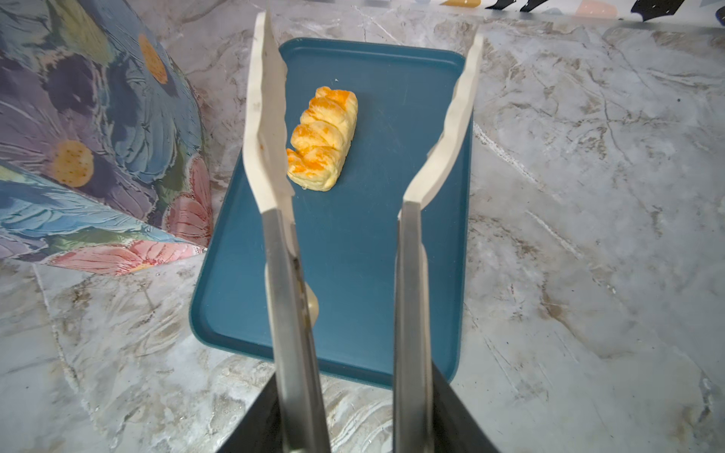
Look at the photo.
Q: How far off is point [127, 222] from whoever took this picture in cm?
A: 21 cm
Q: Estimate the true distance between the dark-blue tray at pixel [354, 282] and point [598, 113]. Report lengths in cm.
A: 36 cm
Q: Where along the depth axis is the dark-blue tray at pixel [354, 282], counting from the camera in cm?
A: 27 cm
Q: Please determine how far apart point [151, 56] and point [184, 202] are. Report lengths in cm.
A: 13 cm
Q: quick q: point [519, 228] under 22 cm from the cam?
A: no
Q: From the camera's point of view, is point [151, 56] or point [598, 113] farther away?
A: point [598, 113]
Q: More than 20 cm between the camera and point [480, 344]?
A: yes
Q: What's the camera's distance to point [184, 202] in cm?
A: 25 cm
